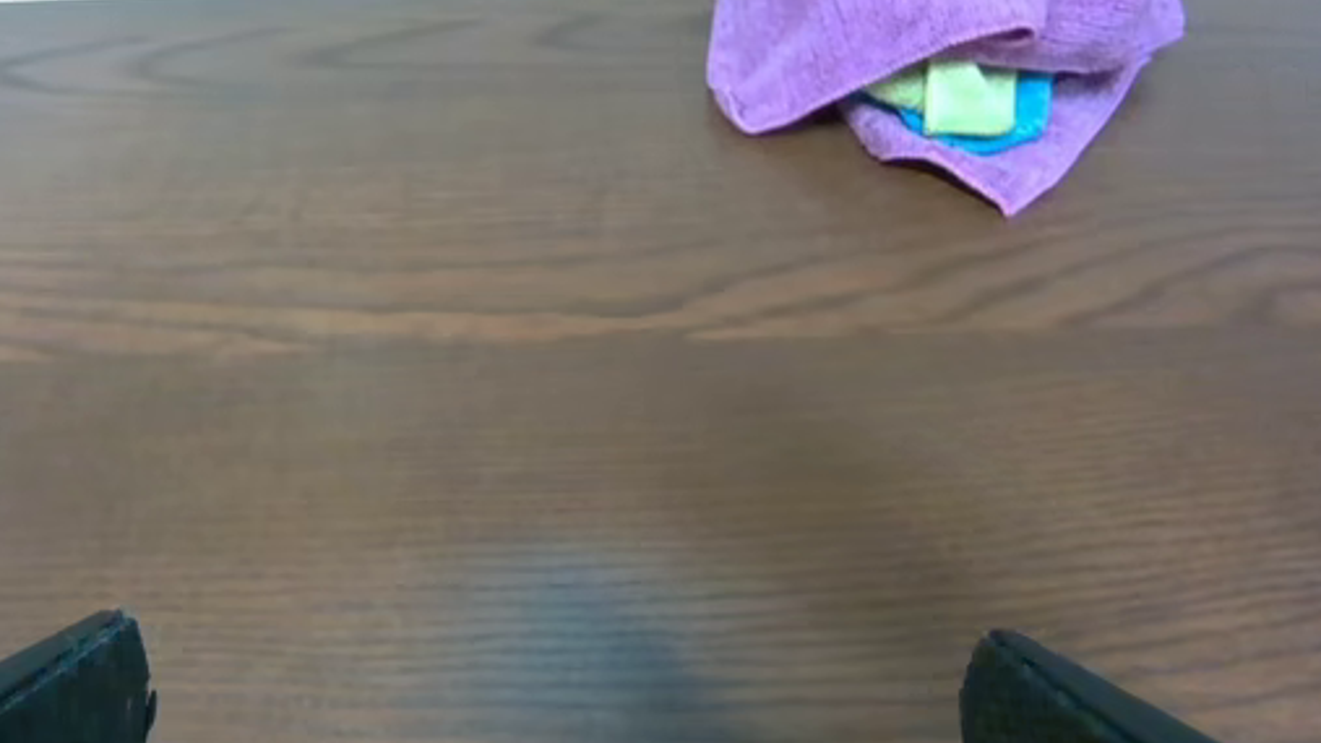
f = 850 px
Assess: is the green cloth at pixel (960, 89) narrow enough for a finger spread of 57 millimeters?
yes

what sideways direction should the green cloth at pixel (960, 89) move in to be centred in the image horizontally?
left

